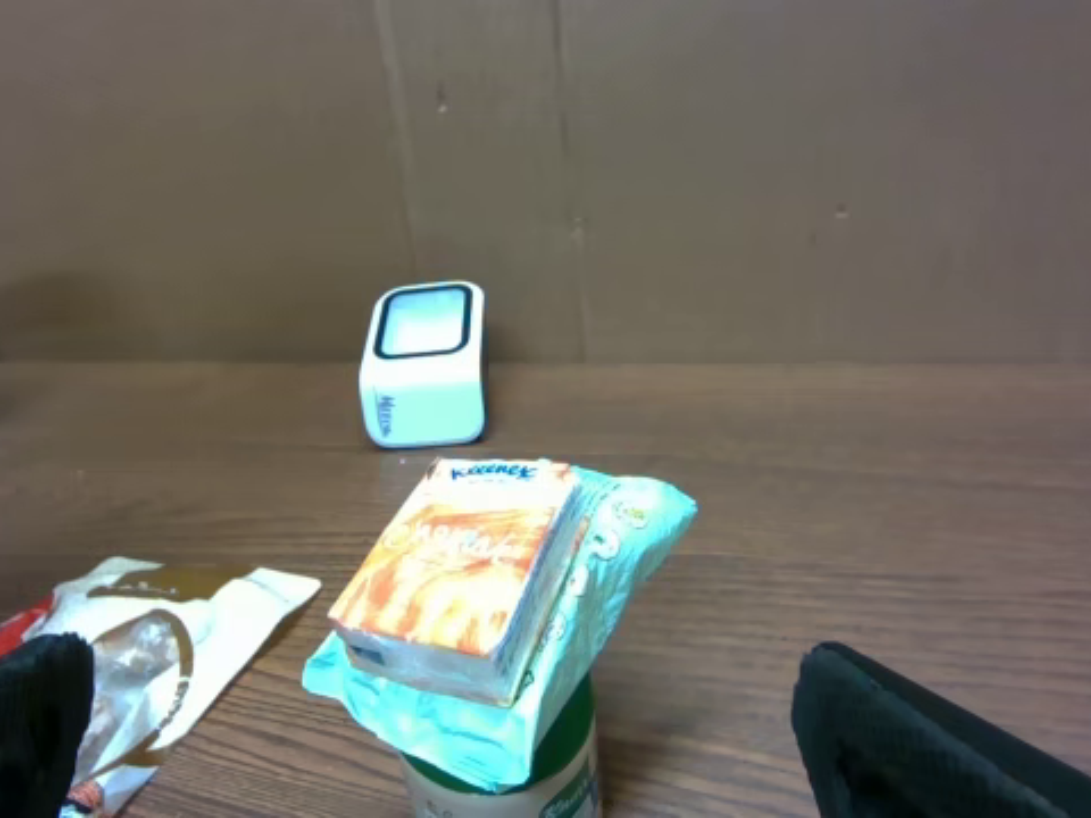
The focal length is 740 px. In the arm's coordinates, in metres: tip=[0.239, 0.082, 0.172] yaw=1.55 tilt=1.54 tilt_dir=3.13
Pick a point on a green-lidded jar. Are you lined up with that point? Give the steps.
Green-lidded jar: pixel (571, 748)
Where the gripper would land if it went straight down: below the image
Offset right in the image ≈ 0.019 m
Offset up in the image ≈ 0.083 m
Image right, in the arm's axes = (cos(yaw), sin(yaw)) = (cos(1.55), sin(1.55)) = (0.021, 1.000)
Image up, in the arm's axes = (-sin(yaw), cos(yaw)) = (-1.000, 0.021)
Move = offset right × image right + offset up × image up = 0.019 × (0.021, 1.000) + 0.083 × (-1.000, 0.021) = (-0.083, 0.021) m
Target = tip + move = (0.239, 0.082) + (-0.083, 0.021) = (0.156, 0.103) m
Length of the move = √((-0.083)² + 0.021²) = 0.086 m
Lined up (within 0.02 m)? 0.086 ≥ 0.02, so no
